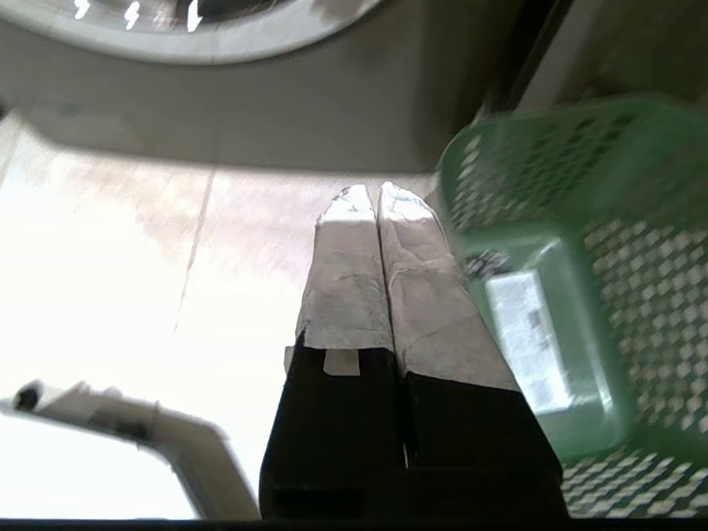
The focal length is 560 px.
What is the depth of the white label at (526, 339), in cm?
76.0
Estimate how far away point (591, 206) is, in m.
0.715
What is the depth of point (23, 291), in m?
0.822
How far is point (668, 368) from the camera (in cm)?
63.8
